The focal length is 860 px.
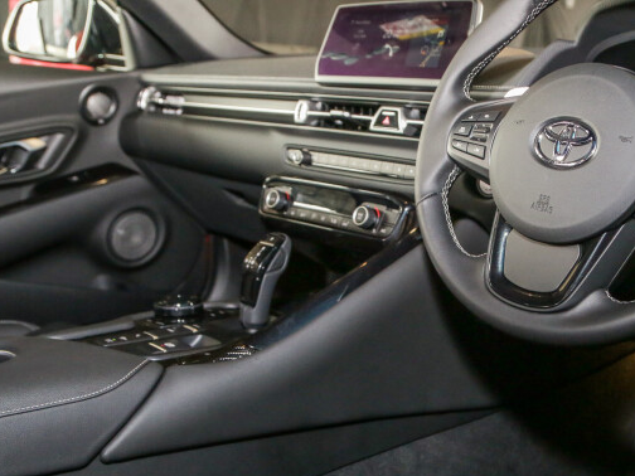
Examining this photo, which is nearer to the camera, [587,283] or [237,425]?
[587,283]

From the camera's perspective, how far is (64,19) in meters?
2.40

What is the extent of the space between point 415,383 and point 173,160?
41.9 inches

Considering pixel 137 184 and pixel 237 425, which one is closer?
pixel 237 425

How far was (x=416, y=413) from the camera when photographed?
4.88 feet

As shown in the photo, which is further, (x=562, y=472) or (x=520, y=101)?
(x=562, y=472)

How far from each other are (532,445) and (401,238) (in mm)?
559

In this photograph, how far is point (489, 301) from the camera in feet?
3.22

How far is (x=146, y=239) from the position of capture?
8.05 feet

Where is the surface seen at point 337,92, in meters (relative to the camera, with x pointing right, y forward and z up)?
(0.04, 1.74, 0.29)

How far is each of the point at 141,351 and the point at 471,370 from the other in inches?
22.7

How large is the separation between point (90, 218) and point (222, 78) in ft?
1.93

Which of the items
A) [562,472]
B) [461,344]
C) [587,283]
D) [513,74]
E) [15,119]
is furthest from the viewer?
[15,119]

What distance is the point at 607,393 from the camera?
183 centimetres

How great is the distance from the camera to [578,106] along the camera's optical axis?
908 millimetres

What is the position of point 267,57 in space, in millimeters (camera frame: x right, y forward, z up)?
(-116, 2158, 438)

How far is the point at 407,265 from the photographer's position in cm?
143

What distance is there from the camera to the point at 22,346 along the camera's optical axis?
1.30 meters

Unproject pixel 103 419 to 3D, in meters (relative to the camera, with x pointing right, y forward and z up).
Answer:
(-0.28, 1.15, -0.24)

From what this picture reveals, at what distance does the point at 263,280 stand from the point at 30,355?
1.80ft

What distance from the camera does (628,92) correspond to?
88 centimetres

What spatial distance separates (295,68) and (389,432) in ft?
2.77

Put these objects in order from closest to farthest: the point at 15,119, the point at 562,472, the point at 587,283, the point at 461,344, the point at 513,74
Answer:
the point at 587,283 → the point at 513,74 → the point at 461,344 → the point at 562,472 → the point at 15,119
